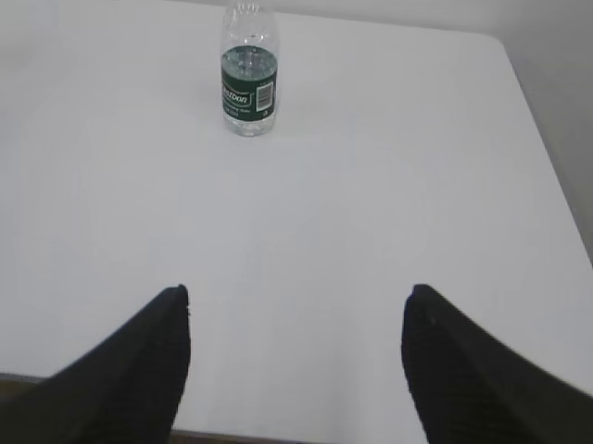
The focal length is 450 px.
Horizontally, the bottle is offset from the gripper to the left.
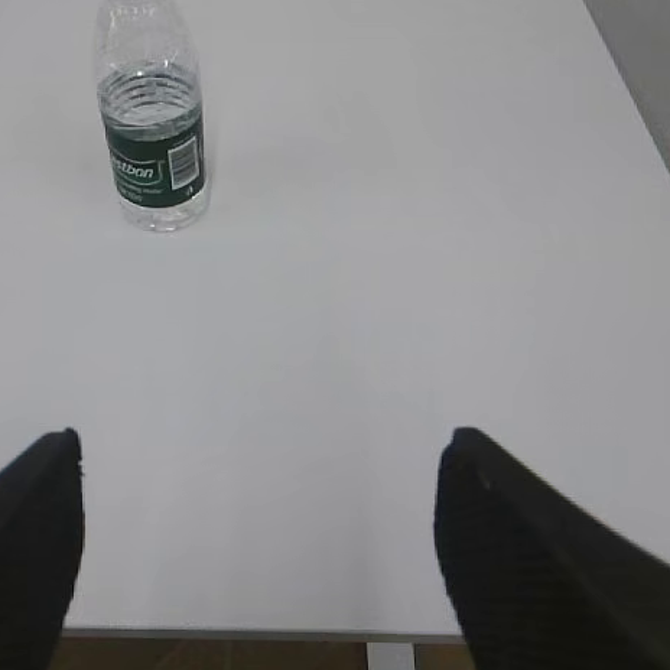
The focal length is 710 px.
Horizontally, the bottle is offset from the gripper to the left.
